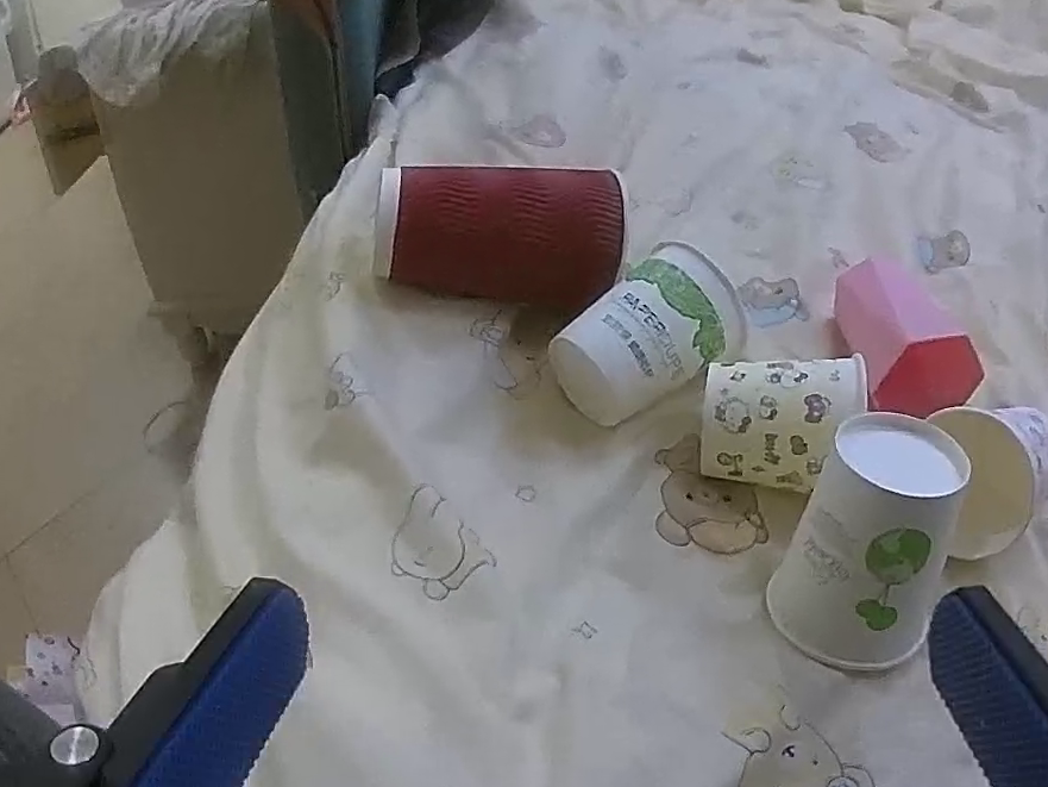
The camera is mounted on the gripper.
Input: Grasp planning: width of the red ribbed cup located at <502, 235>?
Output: 7.0 centimeters
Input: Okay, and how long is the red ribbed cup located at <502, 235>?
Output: 12.7 centimeters
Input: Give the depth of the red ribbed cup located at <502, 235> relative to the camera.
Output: 36.4 centimeters
